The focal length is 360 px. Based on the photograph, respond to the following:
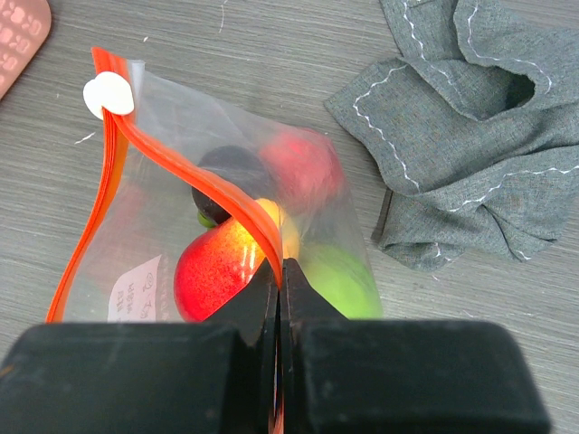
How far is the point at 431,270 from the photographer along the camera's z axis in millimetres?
353

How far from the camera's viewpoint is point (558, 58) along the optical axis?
0.285 m

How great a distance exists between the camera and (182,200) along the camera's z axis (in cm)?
37.4

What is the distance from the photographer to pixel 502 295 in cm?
35.3

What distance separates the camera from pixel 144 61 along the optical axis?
0.373 m

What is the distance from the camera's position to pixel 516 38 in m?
0.312

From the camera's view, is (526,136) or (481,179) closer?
(481,179)

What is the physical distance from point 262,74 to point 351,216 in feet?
0.565

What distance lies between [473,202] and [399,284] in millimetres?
108

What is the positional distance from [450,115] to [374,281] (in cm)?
17.6

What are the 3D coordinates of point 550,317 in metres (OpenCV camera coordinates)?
(0.265, 0.097, 0.351)

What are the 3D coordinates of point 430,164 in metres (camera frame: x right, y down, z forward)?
(0.137, -0.053, 0.332)

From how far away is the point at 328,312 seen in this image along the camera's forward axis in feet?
0.283

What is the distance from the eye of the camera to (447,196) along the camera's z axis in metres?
0.303

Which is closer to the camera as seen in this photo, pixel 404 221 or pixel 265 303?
pixel 265 303

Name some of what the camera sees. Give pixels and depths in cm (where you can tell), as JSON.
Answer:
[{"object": "red-yellow fruit", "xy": [215, 268]}, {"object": "red-orange zipper", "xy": [164, 152]}, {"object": "crumpled grey cloth", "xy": [461, 136], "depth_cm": 32.4}]

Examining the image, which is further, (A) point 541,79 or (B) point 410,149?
(B) point 410,149

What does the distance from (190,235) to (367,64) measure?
0.253 meters
